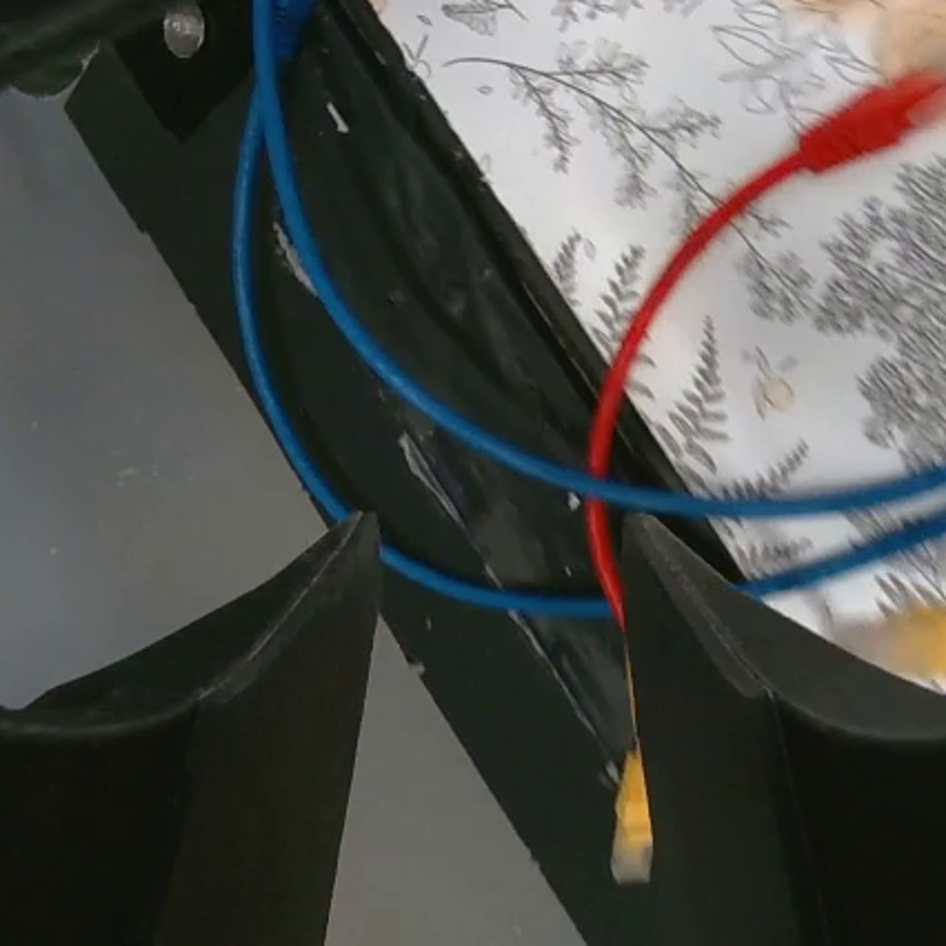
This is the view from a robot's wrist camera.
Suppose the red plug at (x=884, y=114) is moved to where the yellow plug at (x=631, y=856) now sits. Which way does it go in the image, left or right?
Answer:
left
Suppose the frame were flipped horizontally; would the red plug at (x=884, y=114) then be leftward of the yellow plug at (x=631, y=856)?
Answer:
yes
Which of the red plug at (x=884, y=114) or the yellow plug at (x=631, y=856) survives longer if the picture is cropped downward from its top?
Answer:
the yellow plug
